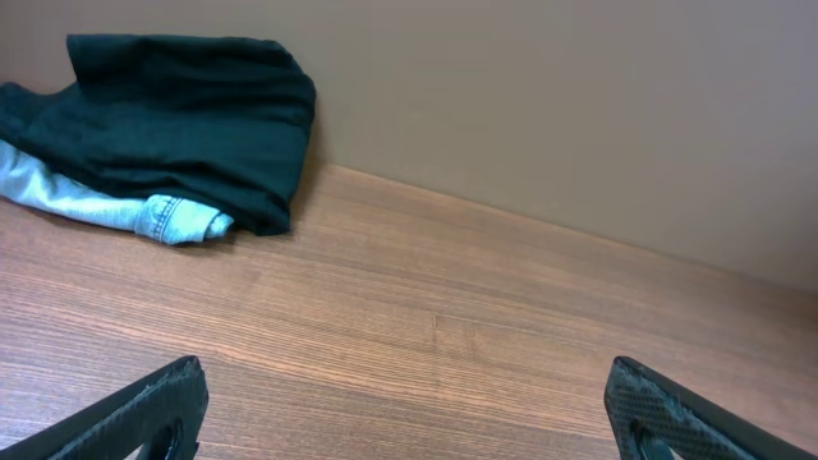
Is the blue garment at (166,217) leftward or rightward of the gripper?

left

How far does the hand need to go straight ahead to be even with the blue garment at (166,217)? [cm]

25.2

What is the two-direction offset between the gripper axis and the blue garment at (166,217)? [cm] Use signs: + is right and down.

[-20.9, 7.3]

